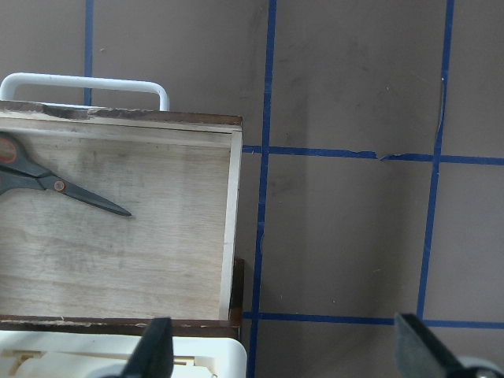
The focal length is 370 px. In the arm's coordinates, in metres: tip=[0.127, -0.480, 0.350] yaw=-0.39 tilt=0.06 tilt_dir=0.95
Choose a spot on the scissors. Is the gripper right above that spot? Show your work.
Scissors: at (20, 172)
Going straight down, the gripper lands at: (261, 221)
Error right in the picture ≈ -0.256 m
Error up in the picture ≈ 0.072 m
Picture right, in the arm's axes = (cos(yaw), sin(yaw)) = (cos(-0.39), sin(-0.39)) = (0.925, -0.380)
Picture up, in the arm's axes = (-sin(yaw), cos(yaw)) = (0.380, 0.925)
Move = error right × picture right + error up × picture up = -0.256 × (0.925, -0.380) + 0.072 × (0.380, 0.925) = (-0.209, 0.164) m
Target = tip + move = (0.127, -0.480) + (-0.209, 0.164) = (-0.082, -0.316) m
Distance to move = √((-0.209)² + 0.164²) = 0.266 m
Lined up (within 0.02 m)? 0.266 ≥ 0.02, so no
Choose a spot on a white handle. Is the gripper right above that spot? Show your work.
White handle: at (18, 79)
Going straight down, the gripper lands at: (261, 221)
Error right in the picture ≈ -0.237 m
Error up in the picture ≈ 0.164 m
Picture right, in the arm's axes = (cos(yaw), sin(yaw)) = (cos(-0.39), sin(-0.39)) = (0.925, -0.380)
Picture up, in the arm's axes = (-sin(yaw), cos(yaw)) = (0.380, 0.925)
Move = error right × picture right + error up × picture up = -0.237 × (0.925, -0.380) + 0.164 × (0.380, 0.925) = (-0.157, 0.242) m
Target = tip + move = (0.127, -0.480) + (-0.157, 0.242) = (-0.030, -0.238) m
Distance to move = √((-0.157)² + 0.242²) = 0.288 m
Lined up (within 0.02 m)? 0.288 ≥ 0.02, so no
